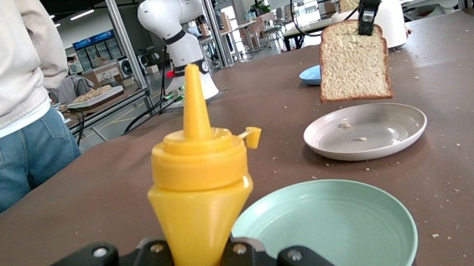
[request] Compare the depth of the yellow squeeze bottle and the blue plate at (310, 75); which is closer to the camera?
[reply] the yellow squeeze bottle
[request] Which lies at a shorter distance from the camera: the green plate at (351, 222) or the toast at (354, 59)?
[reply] the green plate
